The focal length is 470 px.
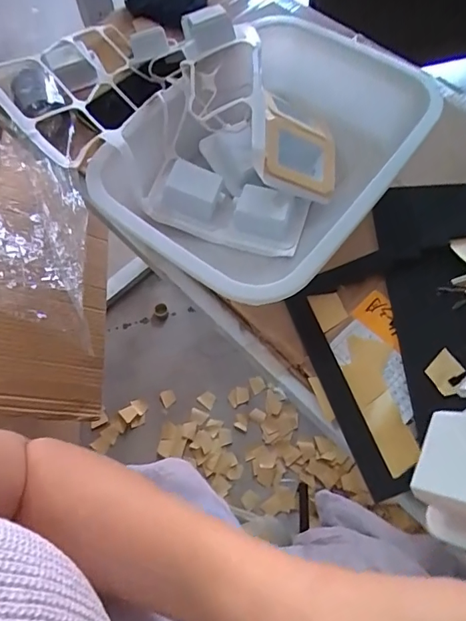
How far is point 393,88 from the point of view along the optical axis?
0.52 meters

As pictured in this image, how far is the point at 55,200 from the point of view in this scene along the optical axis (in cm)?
52.7

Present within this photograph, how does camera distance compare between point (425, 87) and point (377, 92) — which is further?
point (377, 92)

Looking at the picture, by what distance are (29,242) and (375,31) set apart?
103.7 centimetres

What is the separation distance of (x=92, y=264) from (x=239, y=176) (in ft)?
1.26

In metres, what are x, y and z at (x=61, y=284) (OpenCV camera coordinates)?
(-0.165, -0.025, 0.451)

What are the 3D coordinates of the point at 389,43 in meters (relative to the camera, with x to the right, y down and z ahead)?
(0.380, -0.649, 1.137)

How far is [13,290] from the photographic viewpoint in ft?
1.41

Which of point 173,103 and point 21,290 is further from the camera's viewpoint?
point 173,103

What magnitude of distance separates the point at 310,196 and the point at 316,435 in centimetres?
65.6

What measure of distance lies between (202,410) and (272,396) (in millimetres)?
160

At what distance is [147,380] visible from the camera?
1.12 m

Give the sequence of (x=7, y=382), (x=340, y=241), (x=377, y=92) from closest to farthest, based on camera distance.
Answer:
(x=340, y=241), (x=377, y=92), (x=7, y=382)

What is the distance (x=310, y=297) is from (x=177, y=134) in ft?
0.76

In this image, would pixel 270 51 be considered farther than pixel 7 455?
Yes

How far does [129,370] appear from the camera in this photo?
112.5 centimetres

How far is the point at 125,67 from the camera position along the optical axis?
23.48 inches

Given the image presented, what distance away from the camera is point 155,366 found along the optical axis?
3.737 feet

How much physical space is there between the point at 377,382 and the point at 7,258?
367 mm

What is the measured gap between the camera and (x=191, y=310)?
1.16 meters

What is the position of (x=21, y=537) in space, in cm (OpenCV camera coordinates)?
(-8.6, 9.2, 19.0)

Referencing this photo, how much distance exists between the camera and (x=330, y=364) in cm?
44.3

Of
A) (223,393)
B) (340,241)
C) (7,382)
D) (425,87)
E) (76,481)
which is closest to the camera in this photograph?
(76,481)
